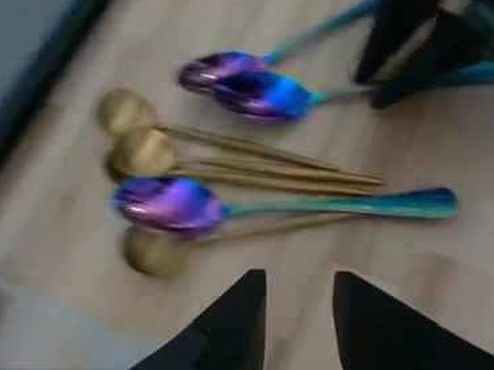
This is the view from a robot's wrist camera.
left or right the gold spoon located at (155, 254)	left
the iridescent purple spoon located at (171, 204) lateral offset	left: 0.069 m
lateral gap to the teal handle located at (430, 203)	right: 0.084 m
end effector to the gold spoon located at (155, 254) axial	0.144 m
